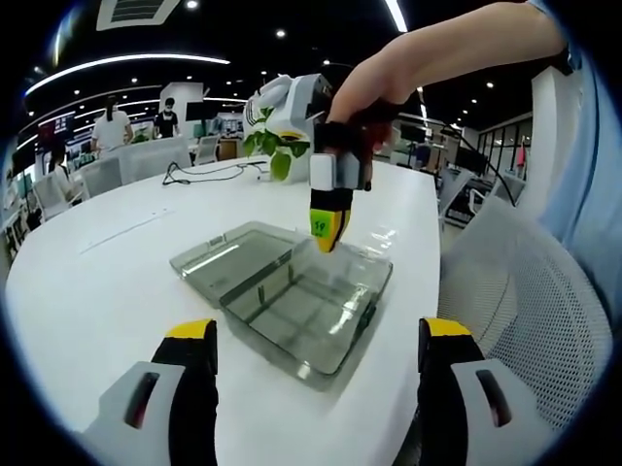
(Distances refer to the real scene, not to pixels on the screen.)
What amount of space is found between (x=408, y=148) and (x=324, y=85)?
18.490ft

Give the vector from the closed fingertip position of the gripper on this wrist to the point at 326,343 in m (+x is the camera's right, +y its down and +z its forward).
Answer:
(0.006, 0.051, 0.063)

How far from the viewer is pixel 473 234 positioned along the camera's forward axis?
0.915 feet

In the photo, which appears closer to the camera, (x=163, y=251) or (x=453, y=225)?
(x=163, y=251)

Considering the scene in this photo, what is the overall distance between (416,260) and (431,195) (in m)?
0.619

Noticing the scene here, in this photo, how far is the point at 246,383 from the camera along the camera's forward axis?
129 millimetres

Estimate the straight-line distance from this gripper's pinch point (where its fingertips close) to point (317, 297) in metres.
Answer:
0.122

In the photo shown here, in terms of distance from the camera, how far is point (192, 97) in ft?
12.098

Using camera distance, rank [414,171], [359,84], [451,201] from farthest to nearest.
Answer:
[414,171] → [451,201] → [359,84]

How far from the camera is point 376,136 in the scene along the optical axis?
0.192 meters

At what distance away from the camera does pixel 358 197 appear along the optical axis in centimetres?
62.1

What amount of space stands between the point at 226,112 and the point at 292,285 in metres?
5.758

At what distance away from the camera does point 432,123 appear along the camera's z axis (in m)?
4.354

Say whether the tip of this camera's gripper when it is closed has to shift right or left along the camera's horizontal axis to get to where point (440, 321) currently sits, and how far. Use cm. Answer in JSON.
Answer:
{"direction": "right", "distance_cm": 6.6}

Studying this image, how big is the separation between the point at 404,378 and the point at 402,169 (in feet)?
5.353

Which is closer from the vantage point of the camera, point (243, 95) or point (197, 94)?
point (197, 94)

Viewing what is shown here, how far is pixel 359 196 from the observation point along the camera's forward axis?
2.067 ft

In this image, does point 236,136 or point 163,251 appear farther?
point 236,136

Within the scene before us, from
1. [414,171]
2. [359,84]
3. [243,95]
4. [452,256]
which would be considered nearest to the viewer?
[359,84]

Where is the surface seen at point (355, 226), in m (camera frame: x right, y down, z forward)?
(0.082, -0.010, 0.428)

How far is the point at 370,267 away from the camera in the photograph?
242mm

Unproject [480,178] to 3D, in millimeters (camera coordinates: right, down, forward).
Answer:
(2495, -810, 2292)

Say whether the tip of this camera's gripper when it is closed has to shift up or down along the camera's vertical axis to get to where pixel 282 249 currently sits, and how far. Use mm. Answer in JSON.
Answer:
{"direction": "up", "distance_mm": 33}

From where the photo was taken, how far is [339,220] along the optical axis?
194 millimetres

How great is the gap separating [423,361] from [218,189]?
2.147 ft

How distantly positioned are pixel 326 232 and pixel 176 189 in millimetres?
636

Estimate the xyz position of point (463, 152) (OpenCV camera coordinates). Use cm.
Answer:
(242.5, -129.8, 256.1)
